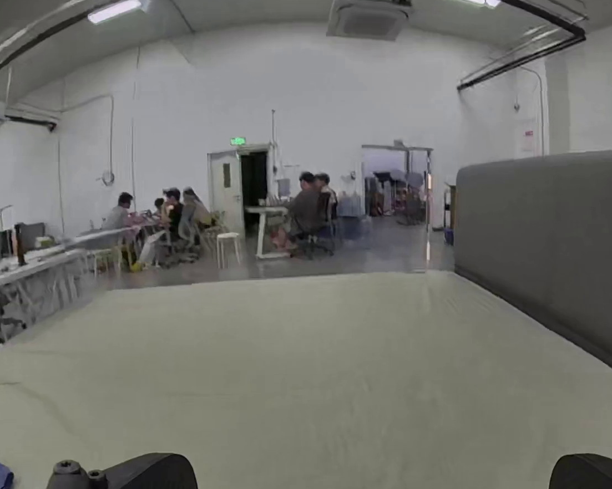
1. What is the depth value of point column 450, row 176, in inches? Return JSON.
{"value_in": 279.6}
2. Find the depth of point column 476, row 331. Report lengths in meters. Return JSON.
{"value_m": 0.730}
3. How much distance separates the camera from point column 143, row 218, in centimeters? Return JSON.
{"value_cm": 500.2}
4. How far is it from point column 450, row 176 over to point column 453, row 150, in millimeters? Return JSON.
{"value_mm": 651}
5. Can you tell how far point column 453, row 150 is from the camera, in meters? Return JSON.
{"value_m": 7.004}
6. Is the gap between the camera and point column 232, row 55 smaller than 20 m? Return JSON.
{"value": true}
